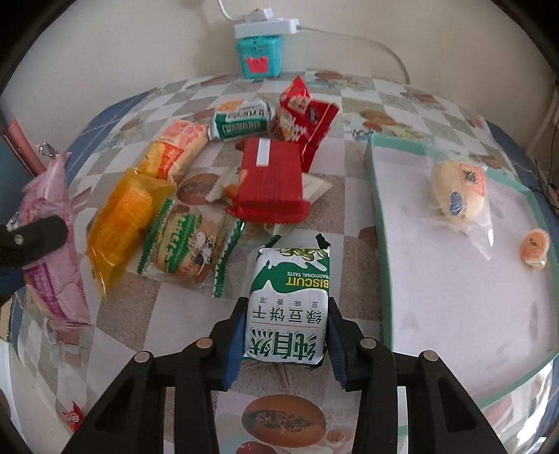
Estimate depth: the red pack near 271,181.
The red pack near 271,181 has a depth from the camera of 5.1 inches.

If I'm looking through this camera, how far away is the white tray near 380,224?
The camera is separated from the white tray near 380,224 by 5.4 inches.

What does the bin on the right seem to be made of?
Plastic

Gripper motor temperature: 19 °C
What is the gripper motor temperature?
The gripper motor temperature is 19 °C.

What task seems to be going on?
The gripper seems to be picking up packaged snacks from the table, probably to put them in the bin.

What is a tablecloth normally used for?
Covering and protecting a table

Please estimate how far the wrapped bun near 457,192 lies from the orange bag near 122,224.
As the crow flies, the wrapped bun near 457,192 to the orange bag near 122,224 is 10.4 inches.

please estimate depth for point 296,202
In this image, the depth of point 296,202 is roughly 5.0 inches.

